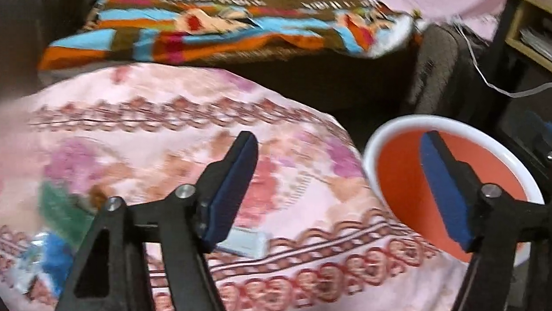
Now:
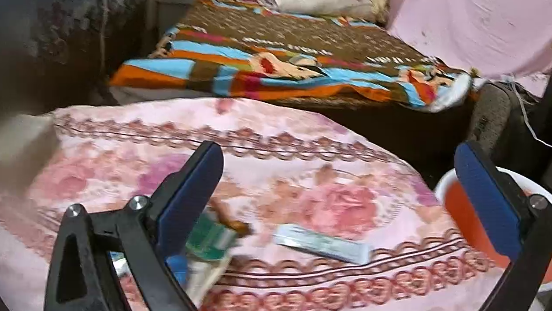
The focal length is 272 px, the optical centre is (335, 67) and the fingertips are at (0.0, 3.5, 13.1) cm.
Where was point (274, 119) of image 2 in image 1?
[170, 83]
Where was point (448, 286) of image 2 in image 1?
[366, 289]
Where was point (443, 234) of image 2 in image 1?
[361, 217]
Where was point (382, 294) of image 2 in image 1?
[278, 300]
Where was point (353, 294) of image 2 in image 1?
[243, 299]
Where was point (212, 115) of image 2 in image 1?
[108, 87]
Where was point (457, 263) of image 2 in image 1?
[379, 256]
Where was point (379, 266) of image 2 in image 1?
[277, 262]
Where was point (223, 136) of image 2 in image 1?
[115, 110]
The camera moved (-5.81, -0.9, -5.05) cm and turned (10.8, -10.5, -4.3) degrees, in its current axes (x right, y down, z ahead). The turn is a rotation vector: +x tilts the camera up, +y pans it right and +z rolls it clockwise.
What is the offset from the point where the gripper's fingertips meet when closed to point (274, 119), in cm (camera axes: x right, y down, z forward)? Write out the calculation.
In image 1: (170, 83)
Lens distortion: too large to triangulate
Depth by eye ≈ 33.2 cm
Right of the camera ≈ -7.8 cm
Down from the camera ≈ 6.5 cm
Offset = (right, down, depth) − fingertips = (-7.8, 6.5, 33.2) − (0.0, 3.5, 13.1) = (-7.8, 3.0, 20.1) cm
Between the fingers? no
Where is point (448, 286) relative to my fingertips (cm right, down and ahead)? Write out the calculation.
In image 1: (366, 289)
Lens distortion: too large to triangulate
Depth by eye ≈ 14.4 cm
Right of the camera ≈ 8.7 cm
Down from the camera ≈ 16.9 cm
Offset = (right, down, depth) − fingertips = (8.7, 16.9, 14.4) − (0.0, 3.5, 13.1) = (8.7, 13.4, 1.3) cm
Between the fingers? no
